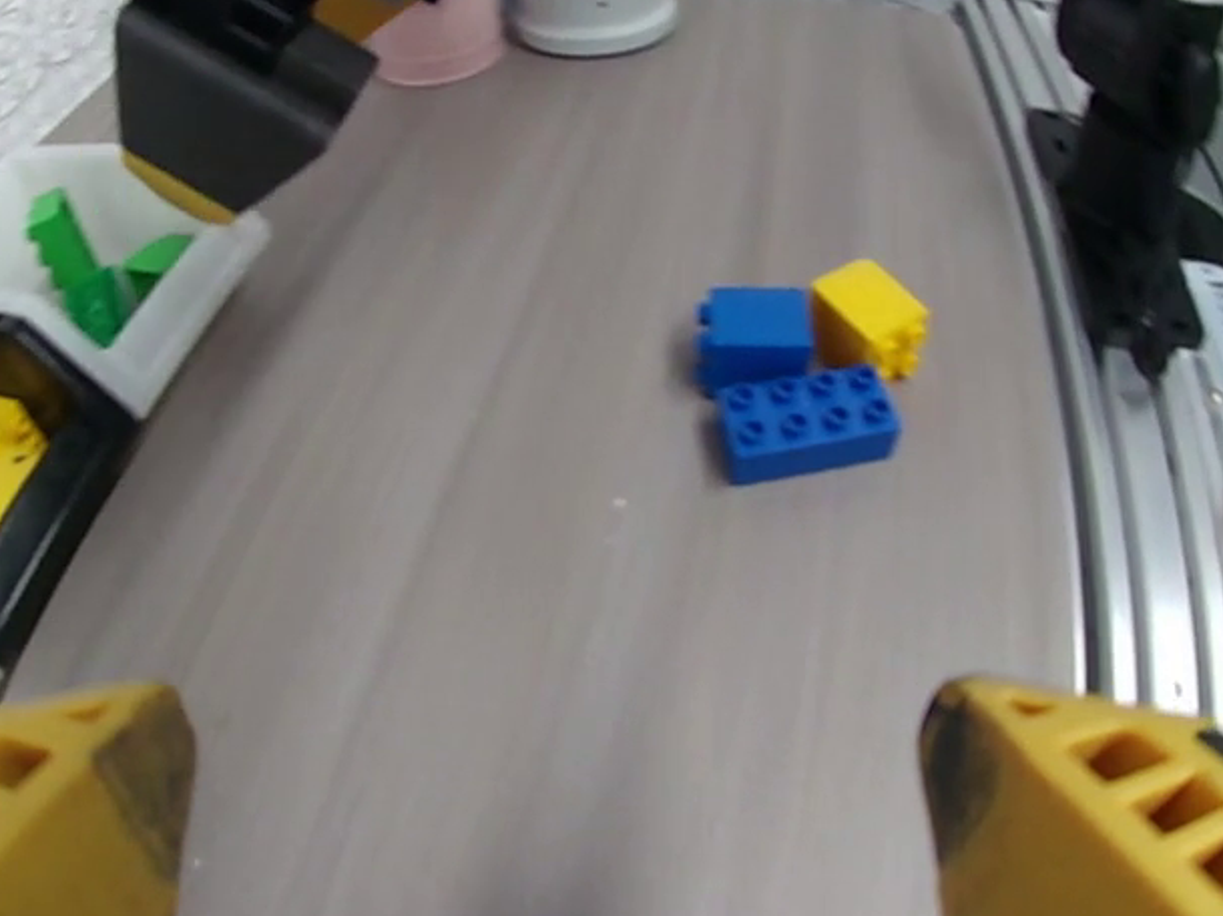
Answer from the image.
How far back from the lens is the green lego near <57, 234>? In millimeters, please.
370

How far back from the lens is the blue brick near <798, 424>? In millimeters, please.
286

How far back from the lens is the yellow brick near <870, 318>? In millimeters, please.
300

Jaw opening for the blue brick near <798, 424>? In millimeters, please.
35

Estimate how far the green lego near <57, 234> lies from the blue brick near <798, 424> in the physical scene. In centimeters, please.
35.6

